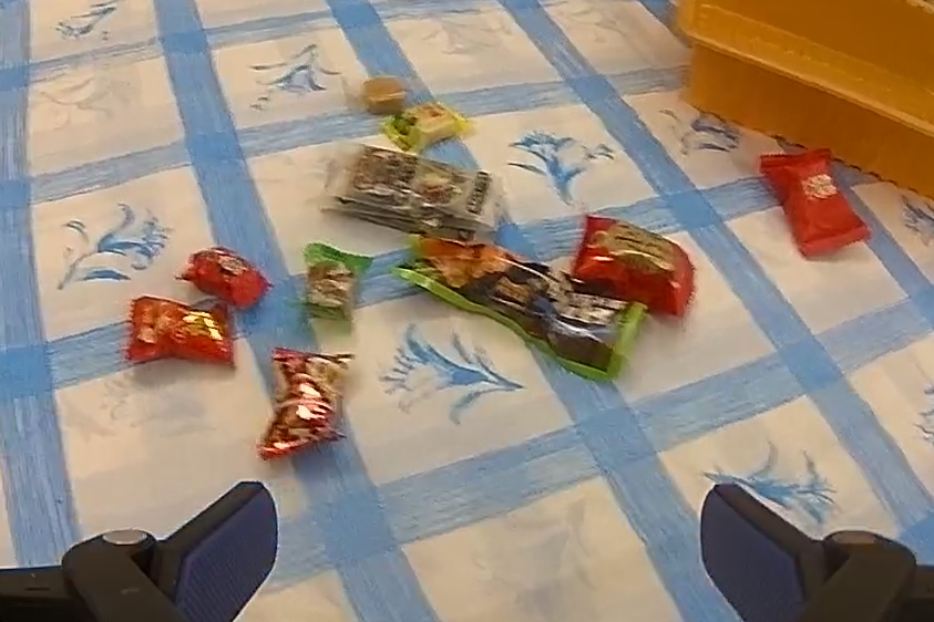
If you traced a finger across the picture starting from its left side, would it hit the red sweet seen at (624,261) after the red foil candy seen at (821,221)? no
If someone blew on the red sweet from the side facing away from the middle of the photo, which way would it drift in the image, left or right? left
